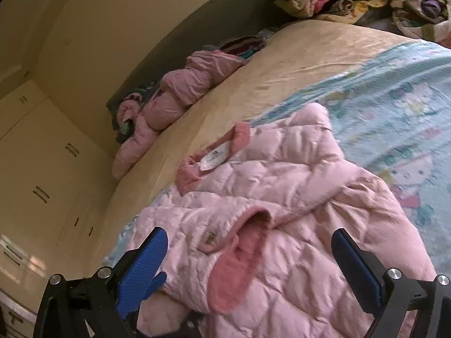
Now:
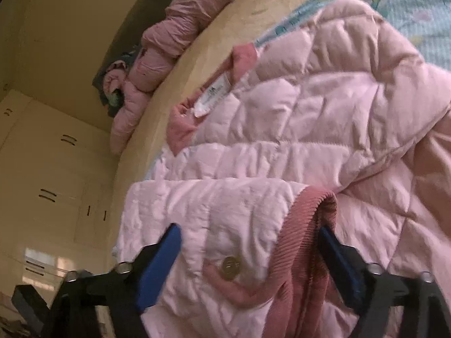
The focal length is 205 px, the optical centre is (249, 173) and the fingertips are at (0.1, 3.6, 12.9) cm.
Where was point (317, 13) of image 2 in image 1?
[293, 113]
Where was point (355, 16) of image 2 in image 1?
[310, 124]
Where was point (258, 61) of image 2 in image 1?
[249, 143]
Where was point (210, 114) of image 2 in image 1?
[212, 172]
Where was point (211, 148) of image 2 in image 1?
[210, 196]
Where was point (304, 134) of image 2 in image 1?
[262, 196]
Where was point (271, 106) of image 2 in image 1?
[249, 178]
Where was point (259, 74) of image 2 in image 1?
[246, 155]
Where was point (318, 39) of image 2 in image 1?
[284, 139]
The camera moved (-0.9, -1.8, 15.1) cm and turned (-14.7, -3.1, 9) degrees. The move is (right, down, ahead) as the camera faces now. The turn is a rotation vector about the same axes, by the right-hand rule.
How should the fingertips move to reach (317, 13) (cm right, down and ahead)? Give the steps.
In image 1: (293, 113)
Lens distortion: too large to triangulate
Estimated depth: about 19.0 cm
Right of the camera: about 8.6 cm
Down from the camera: about -20.5 cm
Offset = (right, down, depth) - fingertips = (8.6, -20.5, 19.0) - (0.1, 3.6, 12.9) = (8.5, -24.1, 6.1) cm
Between the fingers? no
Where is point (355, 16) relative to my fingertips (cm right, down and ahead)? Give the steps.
In image 1: (310, 124)
Lens distortion: too large to triangulate
Estimated depth: about 14.5 cm
Right of the camera: about 11.3 cm
Down from the camera: about -16.7 cm
Offset = (right, down, depth) - fingertips = (11.3, -16.7, 14.5) - (0.1, 3.6, 12.9) = (11.2, -20.3, 1.6) cm
Between the fingers? no
